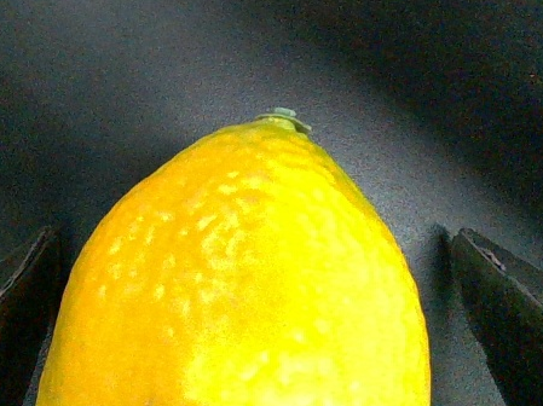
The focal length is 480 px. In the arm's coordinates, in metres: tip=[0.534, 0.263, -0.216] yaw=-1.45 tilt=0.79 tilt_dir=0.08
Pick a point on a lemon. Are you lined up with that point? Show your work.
Lemon: at (242, 280)
Spot straight below the gripper: (248, 248)
Error right in the picture: about -0.006 m
Error up in the picture: about -0.005 m
Picture right, in the arm's axes = (cos(yaw), sin(yaw)) = (cos(-1.45), sin(-1.45)) = (0.121, -0.993)
Picture up, in the arm's axes = (-sin(yaw), cos(yaw)) = (0.993, 0.121)
Move = error right * picture right + error up * picture up = -0.006 * (0.121, -0.993) + (-0.005) * (0.993, 0.121) = (-0.006, 0.005) m
Target = tip + move = (0.534, 0.263) + (-0.006, 0.005) = (0.528, 0.268) m
Length of the move = sqrt((-0.006)^2 + 0.005^2) = 0.008 m
Lined up (within 0.02 m)? 0.008 < 0.02, so yes
